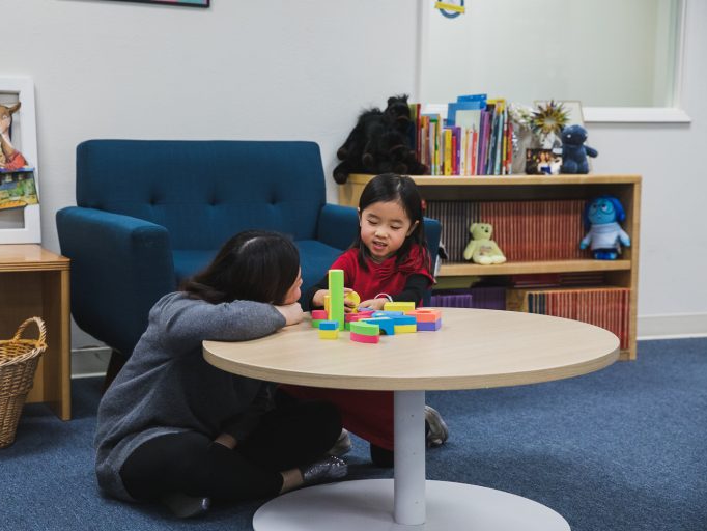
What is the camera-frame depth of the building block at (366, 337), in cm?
168.3
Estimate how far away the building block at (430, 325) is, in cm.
180.1
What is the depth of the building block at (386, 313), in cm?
183.7
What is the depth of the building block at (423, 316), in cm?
180.9
